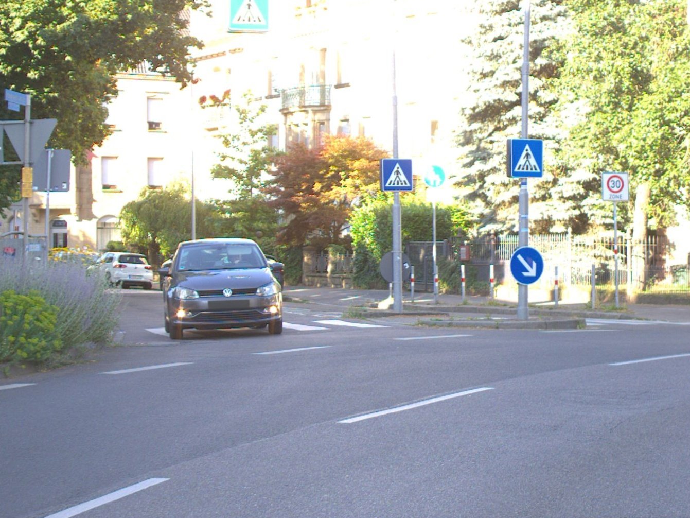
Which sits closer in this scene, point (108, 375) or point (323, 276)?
point (108, 375)

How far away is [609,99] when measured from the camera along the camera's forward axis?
42793 millimetres

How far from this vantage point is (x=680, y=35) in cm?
4059

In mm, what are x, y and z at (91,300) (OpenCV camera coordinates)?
(-2912, 470, 20208)

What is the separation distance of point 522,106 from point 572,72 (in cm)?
167

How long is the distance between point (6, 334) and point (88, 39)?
19.6 m

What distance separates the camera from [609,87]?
1571 inches

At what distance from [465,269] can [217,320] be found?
25320 mm

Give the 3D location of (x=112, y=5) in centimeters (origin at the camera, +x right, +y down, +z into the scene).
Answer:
(-476, -515, 3598)

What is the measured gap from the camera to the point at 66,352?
62.8 ft

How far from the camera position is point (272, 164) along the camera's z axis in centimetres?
7279

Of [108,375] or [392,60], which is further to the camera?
[392,60]

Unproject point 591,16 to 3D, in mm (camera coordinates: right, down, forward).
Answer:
(6672, -6512, 47778)

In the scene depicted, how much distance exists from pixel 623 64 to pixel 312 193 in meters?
24.3

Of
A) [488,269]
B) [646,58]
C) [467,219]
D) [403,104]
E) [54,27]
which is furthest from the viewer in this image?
[403,104]

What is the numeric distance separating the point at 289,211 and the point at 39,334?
54.7 metres

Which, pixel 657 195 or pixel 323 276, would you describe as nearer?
pixel 657 195

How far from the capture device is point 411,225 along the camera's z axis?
178 feet

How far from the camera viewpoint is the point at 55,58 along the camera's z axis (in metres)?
38.3

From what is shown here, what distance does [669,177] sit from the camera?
3901 cm

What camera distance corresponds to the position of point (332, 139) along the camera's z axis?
249 ft

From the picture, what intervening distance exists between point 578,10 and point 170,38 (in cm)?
1314

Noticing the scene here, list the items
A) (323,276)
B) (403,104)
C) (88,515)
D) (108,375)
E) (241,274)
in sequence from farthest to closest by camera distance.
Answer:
(403,104), (323,276), (241,274), (108,375), (88,515)
